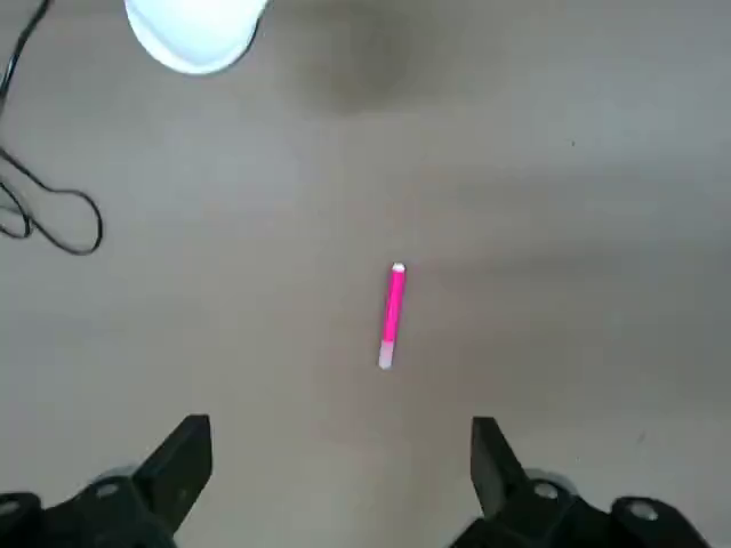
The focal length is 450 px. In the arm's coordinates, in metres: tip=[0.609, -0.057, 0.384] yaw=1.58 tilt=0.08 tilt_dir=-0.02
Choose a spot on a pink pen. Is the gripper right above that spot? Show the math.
Pink pen: pixel (391, 315)
Where the gripper would land: (366, 257)
Error right in the image ≈ 0.029 m
Error up in the image ≈ -0.069 m
Image right, in the arm's axes = (cos(yaw), sin(yaw)) = (cos(1.58), sin(1.58)) = (-0.009, 1.000)
Image up, in the arm's axes = (-sin(yaw), cos(yaw)) = (-1.000, -0.009)
Move = error right · image right + error up · image up = 0.029 · (-0.009, 1.000) + (-0.069) · (-1.000, -0.009) = (0.069, 0.030) m
Goal = tip + move = (0.609, -0.057) + (0.069, 0.030) = (0.678, -0.027) m
Distance to move = √(0.069² + 0.030²) = 0.075 m
Lined up (within 0.02 m)? 0.075 ≥ 0.02, so no
